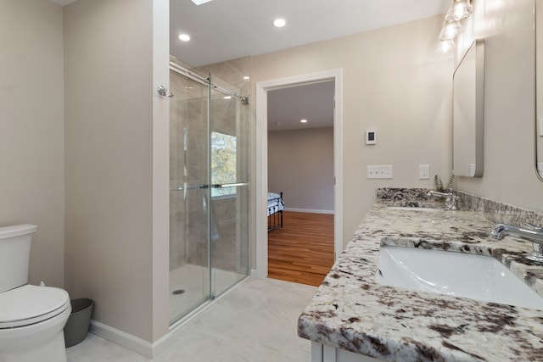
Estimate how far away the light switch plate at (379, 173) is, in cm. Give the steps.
Endpoints: (366, 172), (392, 172)
Real size ≈ 23.7 cm
Apparent size = 392 - 366 = 26 px
Focal length ≈ 260 px
Distance from the camera = focal length × real size / apparent size = 260 × 23.7 / 26 = 237.0 cm
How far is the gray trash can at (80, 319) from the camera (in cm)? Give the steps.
Endpoints: (83, 297), (71, 346)
Real size ≈ 33.5 cm
Apparent size = √((83 - 71)² + (346 - 297)²) = 50 px
Distance from the camera = focal length × real size / apparent size = 260 × 33.5 / 50 = 174.2 cm
